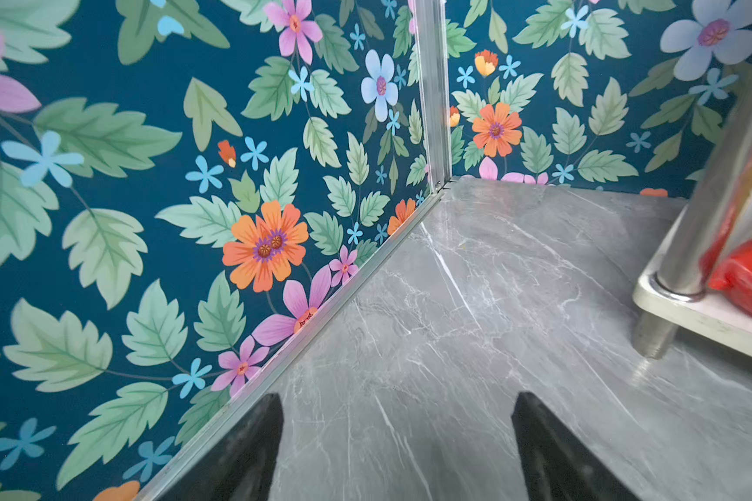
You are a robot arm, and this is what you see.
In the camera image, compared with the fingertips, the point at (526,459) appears lower.
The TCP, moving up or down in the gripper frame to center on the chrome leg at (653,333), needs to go 7.0 cm down.
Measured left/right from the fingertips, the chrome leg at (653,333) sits 19.7 cm right.
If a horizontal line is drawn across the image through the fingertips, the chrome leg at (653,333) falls above it.
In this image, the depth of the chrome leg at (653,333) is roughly 22.2 cm.
